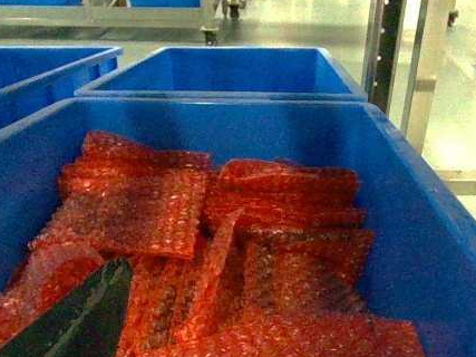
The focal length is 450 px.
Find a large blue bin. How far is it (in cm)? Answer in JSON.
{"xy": [175, 73], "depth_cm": 93.4}
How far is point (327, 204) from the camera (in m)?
0.43
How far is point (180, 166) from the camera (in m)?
0.46
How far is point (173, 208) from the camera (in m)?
0.39
